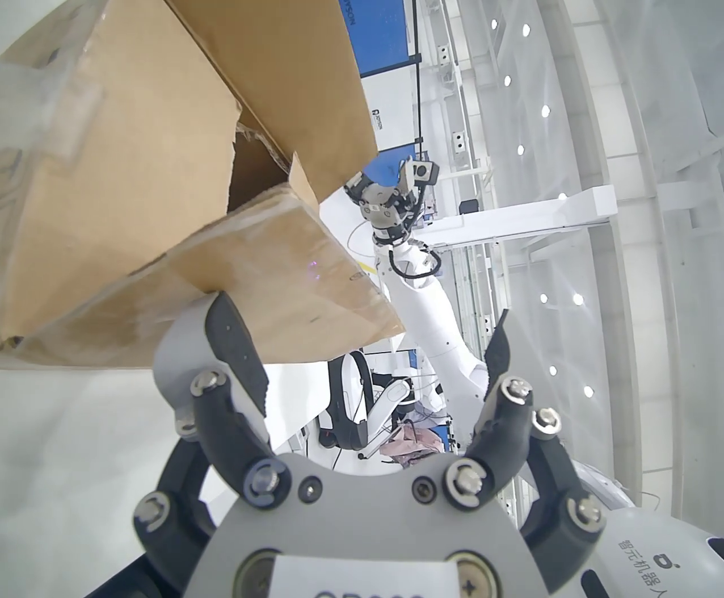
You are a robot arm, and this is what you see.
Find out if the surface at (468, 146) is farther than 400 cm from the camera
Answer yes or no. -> yes
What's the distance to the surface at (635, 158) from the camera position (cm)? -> roughly 549.6 cm
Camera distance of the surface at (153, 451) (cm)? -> roughly 28.8 cm
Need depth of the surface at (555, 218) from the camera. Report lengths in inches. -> roughly 252.2 in
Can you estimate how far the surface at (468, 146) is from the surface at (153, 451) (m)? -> roughly 8.700 m
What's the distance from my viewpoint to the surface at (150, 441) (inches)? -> roughly 11.3 in
